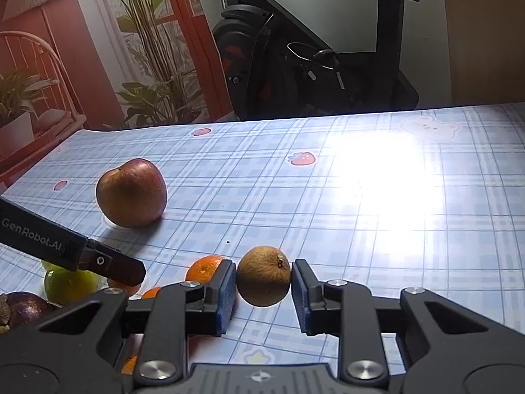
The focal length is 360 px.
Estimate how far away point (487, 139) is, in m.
0.29
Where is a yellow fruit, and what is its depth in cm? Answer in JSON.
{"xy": [264, 266], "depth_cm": 13.5}
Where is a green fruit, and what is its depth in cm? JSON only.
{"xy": [63, 286], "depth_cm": 22.7}
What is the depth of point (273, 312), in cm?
21.0
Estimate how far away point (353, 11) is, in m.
1.13
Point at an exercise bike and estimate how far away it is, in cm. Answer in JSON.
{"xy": [280, 72], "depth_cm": 113.9}
